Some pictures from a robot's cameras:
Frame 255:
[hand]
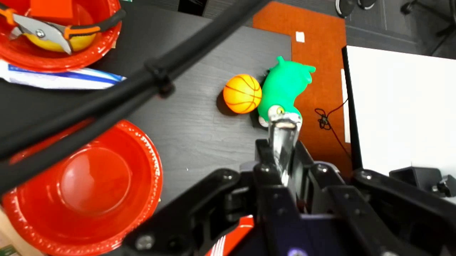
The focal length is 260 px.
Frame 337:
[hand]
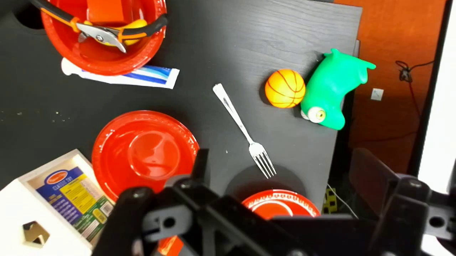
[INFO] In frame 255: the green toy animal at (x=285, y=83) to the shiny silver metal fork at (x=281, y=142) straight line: 12 inches
